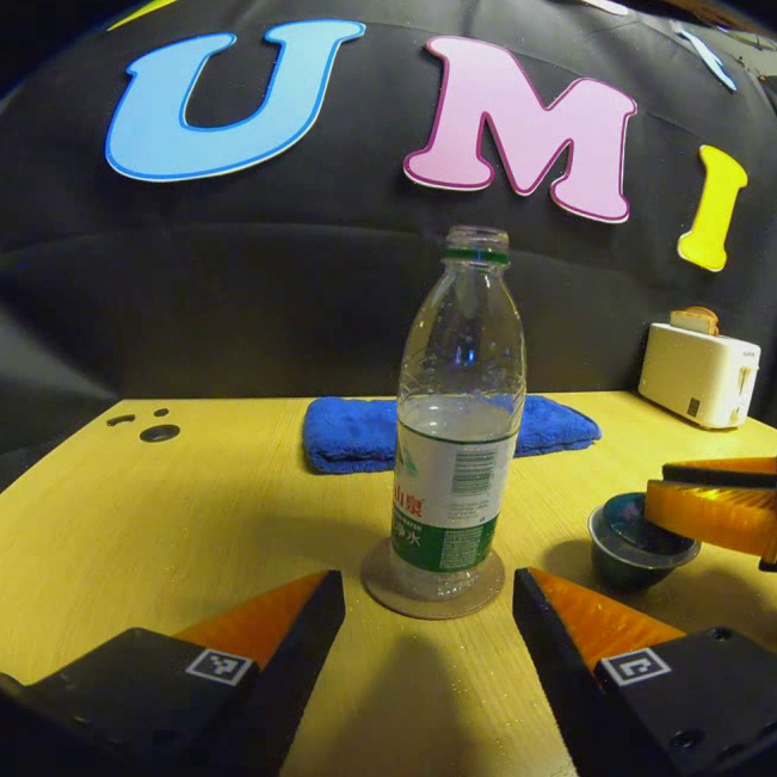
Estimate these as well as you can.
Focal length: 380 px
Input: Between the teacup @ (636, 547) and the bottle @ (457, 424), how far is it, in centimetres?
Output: 14.2 cm.
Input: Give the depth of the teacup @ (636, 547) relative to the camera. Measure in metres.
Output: 0.181 m.
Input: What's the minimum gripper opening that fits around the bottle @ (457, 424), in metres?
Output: 0.054 m.
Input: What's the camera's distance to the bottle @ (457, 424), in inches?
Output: 6.1 in.
